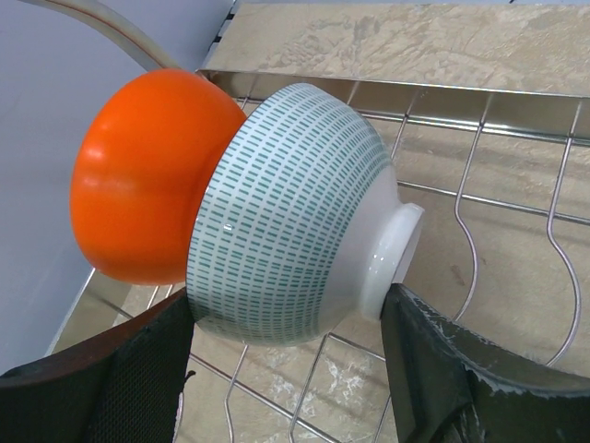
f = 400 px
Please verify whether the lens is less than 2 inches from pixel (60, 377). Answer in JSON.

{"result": false}

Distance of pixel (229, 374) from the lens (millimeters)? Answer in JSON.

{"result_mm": 258}

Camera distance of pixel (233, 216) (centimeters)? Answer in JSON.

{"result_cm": 11.9}

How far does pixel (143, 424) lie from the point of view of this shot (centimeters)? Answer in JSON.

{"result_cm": 9.7}

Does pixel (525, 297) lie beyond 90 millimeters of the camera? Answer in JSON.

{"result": true}

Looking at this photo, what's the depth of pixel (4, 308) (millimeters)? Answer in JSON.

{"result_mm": 347}

